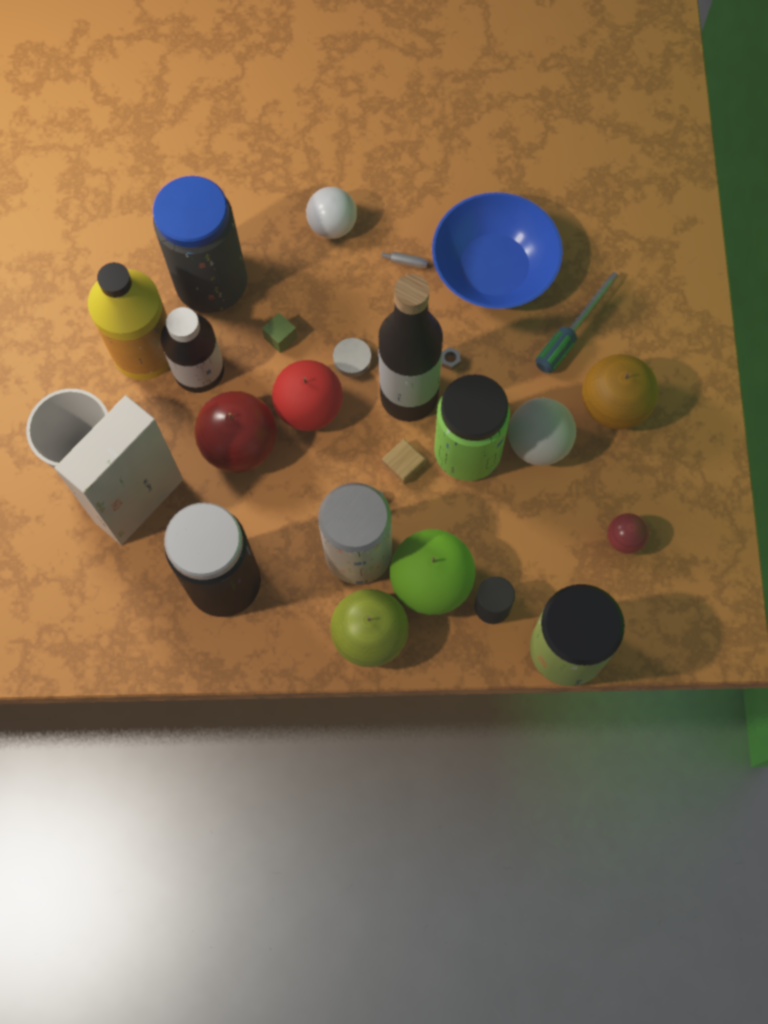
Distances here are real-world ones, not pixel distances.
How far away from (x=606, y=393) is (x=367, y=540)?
29.0 cm

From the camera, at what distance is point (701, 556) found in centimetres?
128.2

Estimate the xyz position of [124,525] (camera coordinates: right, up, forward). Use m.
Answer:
(-0.251, -0.013, 1.262)

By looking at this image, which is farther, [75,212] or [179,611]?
[75,212]

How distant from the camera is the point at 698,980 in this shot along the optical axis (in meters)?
1.754

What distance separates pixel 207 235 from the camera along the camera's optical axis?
122.6 cm

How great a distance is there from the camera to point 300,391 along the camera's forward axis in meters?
1.270

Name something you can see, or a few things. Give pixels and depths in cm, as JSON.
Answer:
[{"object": "can", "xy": [356, 532], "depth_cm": 116.6}, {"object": "ball", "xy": [628, 533], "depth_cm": 125.0}]

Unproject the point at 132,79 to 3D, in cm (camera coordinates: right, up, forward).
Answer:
(-28.1, 48.2, 145.5)

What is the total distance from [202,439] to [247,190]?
0.317 m

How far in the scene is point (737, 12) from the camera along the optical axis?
1.825 m

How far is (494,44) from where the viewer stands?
146.5 cm

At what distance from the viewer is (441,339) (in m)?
1.201

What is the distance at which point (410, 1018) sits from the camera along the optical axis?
68.61 inches

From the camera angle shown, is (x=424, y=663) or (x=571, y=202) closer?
(x=424, y=663)

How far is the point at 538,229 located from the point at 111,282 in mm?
454

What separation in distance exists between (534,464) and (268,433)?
10.36 inches
